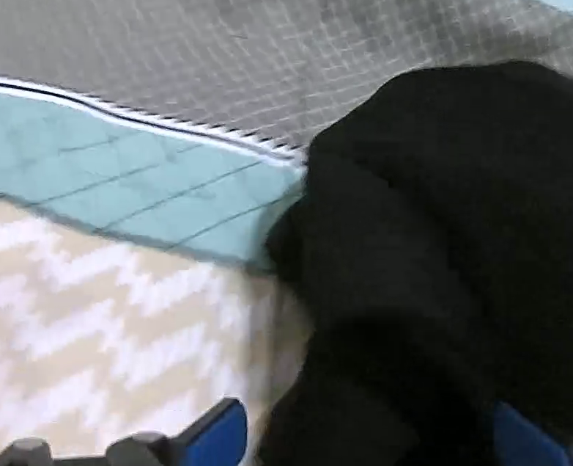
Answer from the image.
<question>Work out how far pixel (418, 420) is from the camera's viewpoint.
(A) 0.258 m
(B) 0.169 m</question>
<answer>B</answer>
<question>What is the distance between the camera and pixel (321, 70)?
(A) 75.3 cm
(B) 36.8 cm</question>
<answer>B</answer>
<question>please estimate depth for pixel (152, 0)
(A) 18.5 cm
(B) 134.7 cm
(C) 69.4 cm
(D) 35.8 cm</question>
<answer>D</answer>
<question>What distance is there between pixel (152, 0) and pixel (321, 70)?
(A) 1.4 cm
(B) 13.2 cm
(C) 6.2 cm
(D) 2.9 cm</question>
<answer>B</answer>
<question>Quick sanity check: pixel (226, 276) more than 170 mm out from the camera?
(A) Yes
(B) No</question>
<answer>A</answer>
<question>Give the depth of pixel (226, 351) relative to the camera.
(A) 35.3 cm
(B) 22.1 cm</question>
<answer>B</answer>
